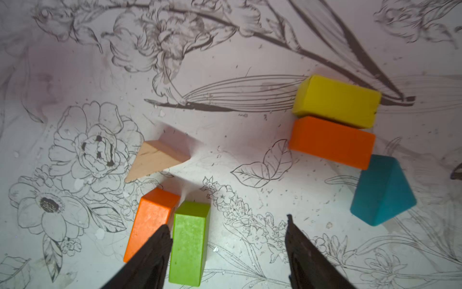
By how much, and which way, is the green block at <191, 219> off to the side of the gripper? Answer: 3.2 centimetres left
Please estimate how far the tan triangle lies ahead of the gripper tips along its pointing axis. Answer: 6.3 centimetres
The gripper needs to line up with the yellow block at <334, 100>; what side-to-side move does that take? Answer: 9.2 centimetres right
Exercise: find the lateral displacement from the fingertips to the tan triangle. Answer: 6.4 centimetres left
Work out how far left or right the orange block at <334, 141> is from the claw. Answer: 9.2 centimetres right
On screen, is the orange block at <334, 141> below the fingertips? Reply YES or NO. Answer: NO
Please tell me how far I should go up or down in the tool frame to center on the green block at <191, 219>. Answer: 3.5 centimetres down
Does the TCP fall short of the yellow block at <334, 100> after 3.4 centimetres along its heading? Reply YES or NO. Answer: YES
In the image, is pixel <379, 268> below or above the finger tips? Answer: below
